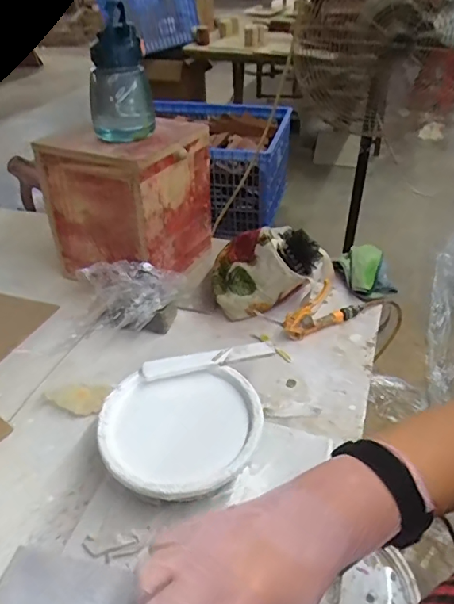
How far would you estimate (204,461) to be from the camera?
0.60 metres

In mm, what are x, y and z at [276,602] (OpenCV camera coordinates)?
(26, 158, 250)

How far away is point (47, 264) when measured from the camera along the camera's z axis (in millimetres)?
1146

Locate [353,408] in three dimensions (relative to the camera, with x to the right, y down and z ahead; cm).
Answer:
(20.3, 17.1, 76.2)

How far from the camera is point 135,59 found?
0.83m

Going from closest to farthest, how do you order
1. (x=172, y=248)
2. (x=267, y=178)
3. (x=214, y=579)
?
(x=214, y=579) < (x=172, y=248) < (x=267, y=178)

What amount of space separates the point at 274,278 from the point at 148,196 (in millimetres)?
275

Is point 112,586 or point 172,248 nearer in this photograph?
point 112,586

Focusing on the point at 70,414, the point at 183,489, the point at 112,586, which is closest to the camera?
the point at 112,586

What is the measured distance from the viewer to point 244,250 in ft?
3.10

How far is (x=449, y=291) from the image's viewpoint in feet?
6.60

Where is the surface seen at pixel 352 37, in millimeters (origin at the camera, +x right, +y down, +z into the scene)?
(569, -1204, 2165)

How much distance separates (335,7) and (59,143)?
2.18 metres

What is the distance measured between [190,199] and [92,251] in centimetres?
23.2

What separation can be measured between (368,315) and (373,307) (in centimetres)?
2.8

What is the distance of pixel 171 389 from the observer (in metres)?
0.70

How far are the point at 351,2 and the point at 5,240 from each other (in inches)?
86.80

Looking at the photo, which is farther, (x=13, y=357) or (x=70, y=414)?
(x=13, y=357)

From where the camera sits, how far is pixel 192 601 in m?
0.24

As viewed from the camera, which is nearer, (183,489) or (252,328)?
(183,489)

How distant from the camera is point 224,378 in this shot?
2.350 feet

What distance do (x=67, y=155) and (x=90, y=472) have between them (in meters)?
0.55

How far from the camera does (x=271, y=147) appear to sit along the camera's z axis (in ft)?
7.17
